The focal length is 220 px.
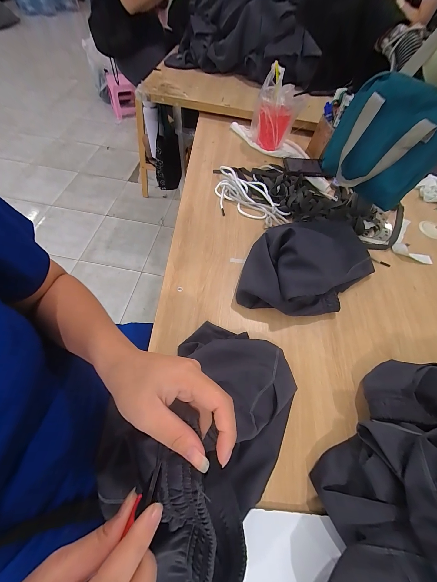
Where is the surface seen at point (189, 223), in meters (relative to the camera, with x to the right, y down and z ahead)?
(-0.075, -0.174, 0.565)

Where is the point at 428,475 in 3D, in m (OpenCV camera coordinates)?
(0.253, 0.223, 0.266)

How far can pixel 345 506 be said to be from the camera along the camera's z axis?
287 mm

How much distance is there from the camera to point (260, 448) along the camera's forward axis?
33.0 cm

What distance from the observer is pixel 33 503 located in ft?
0.826

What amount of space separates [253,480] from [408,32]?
0.788 m

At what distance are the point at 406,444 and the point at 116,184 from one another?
2.079 metres

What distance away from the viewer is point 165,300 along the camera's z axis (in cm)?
45.5

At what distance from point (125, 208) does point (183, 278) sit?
4.726ft

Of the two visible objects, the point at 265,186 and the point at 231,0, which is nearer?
the point at 265,186

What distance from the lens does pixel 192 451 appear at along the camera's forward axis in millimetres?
171

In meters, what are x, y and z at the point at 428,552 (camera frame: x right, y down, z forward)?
(0.216, 0.268, 0.226)

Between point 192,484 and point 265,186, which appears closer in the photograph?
point 192,484

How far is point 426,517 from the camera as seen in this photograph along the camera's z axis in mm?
244

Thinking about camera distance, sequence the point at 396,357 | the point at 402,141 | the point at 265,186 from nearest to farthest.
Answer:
the point at 402,141 < the point at 396,357 < the point at 265,186

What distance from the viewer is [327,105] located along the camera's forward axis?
2.228ft

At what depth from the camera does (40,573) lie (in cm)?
14.2

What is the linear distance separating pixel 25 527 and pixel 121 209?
1.721 meters

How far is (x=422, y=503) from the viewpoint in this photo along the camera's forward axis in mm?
252

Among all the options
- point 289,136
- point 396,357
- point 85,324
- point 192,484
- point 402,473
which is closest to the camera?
point 192,484

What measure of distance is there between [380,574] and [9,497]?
406 mm

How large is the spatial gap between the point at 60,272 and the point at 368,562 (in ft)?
1.704
